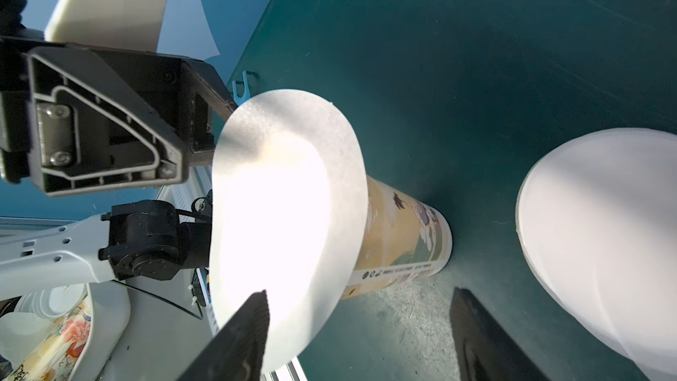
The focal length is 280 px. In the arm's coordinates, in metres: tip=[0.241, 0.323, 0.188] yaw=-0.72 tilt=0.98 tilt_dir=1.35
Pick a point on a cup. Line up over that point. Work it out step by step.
Cup: at (407, 244)
Going straight down, the gripper lands at: (477, 289)
Offset right in the image ≈ -0.015 m
Offset up in the image ≈ 0.028 m
Image right, in the arm's axes = (cos(yaw), sin(yaw)) = (cos(-0.72), sin(-0.72)) = (0.752, -0.659)
Image up, in the arm's axes = (-sin(yaw), cos(yaw)) = (0.659, 0.752)
Move = offset right * image right + offset up * image up = -0.015 * (0.752, -0.659) + 0.028 * (0.659, 0.752) = (0.007, 0.031) m
New position = tip + move = (0.241, 0.323) + (0.007, 0.031) = (0.248, 0.354) m
Distance to move = sqrt(0.007^2 + 0.031^2) = 0.032 m
Already lined up (within 0.02 m)? 0.032 >= 0.02, so no
